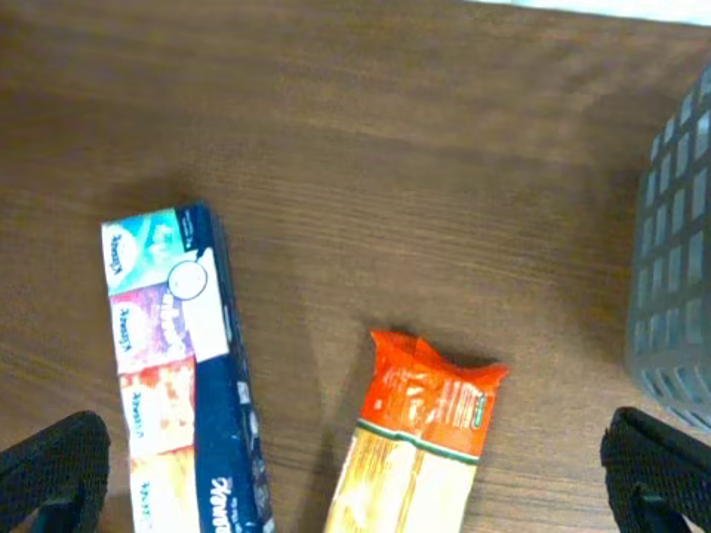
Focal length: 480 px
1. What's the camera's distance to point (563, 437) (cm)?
33.1
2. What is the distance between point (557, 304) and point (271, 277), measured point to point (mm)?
219
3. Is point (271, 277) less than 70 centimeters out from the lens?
yes
